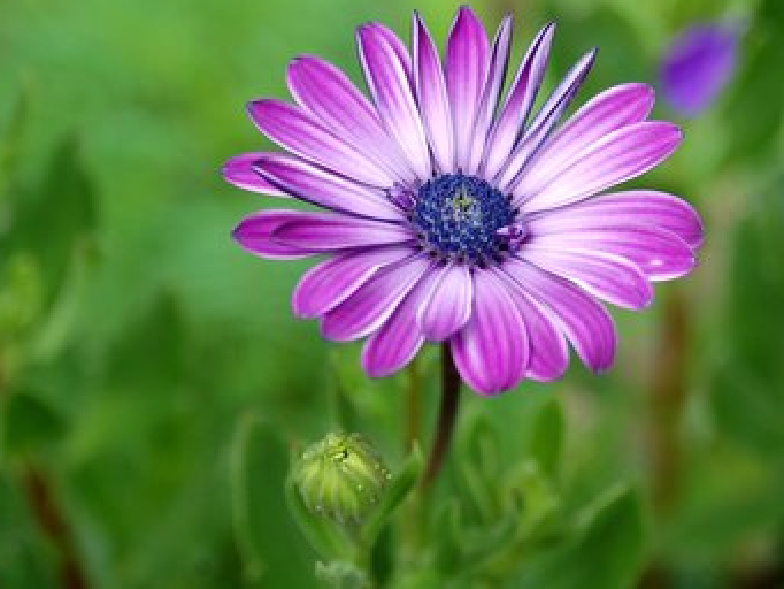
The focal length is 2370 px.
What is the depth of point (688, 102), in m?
0.41
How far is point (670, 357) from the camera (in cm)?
47.1
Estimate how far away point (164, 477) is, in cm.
42.2
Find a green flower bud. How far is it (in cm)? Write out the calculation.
Pixel: (341, 477)
Opposite edges: (295, 475), (387, 482)
Apparent span = √((387 - 295)² + (482 - 475)²) = 92 px
Actual span ≈ 1.1 cm
Depth = focal length · actual span / apparent span = 2370 · 1.1 / 92 = 28.3 cm
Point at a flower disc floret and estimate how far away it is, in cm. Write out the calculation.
Pixel: (460, 219)
Opposite edges: (417, 201), (504, 242)
Apparent span = √((504 - 417)² + (242 - 201)²) = 96 px
Actual span ≈ 1.2 cm
Depth = focal length · actual span / apparent span = 2370 · 1.2 / 96 = 29.6 cm
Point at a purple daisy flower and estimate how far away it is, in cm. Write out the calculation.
Pixel: (467, 205)
Opposite edges: (233, 159), (693, 256)
Apparent span = √((693 - 233)² + (256 - 159)²) = 470 px
Actual span ≈ 5.9 cm
Depth = focal length · actual span / apparent span = 2370 · 5.9 / 470 = 29.8 cm
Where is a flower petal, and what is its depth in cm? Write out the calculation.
Pixel: (313, 233)
Opposite edges: (233, 233), (410, 233)
Apparent span = 410 - 233 = 177 px
Actual span ≈ 2.1 cm
Depth = focal length · actual span / apparent span = 2370 · 2.1 / 177 = 28.1 cm
